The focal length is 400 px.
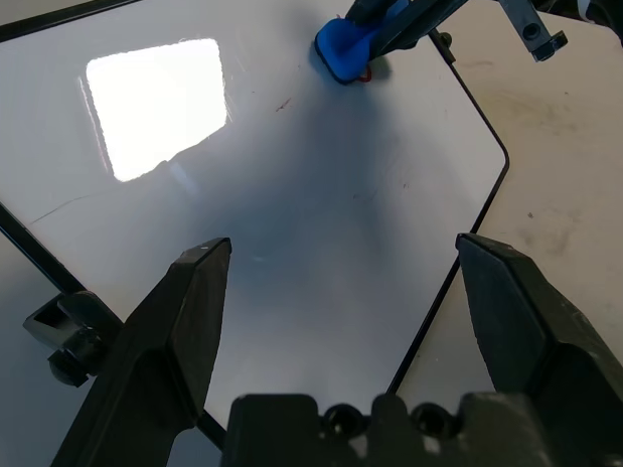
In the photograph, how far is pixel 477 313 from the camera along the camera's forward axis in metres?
0.106

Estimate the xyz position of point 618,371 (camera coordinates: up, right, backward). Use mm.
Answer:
(-24, 53, -68)

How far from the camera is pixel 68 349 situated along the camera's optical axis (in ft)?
0.254

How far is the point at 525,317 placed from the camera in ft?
0.274

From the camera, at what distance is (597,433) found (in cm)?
6.7

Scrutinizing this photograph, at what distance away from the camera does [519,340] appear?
84 mm

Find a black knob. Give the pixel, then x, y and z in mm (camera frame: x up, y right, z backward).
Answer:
(67, 368), at (-26, -47, -76)

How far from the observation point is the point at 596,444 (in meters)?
0.067

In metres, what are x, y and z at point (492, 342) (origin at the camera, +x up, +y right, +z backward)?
(-0.027, 0.044, -0.096)

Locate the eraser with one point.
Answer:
(345, 47)

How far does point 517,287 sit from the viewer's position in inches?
3.49

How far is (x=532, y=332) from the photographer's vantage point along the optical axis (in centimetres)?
8.0
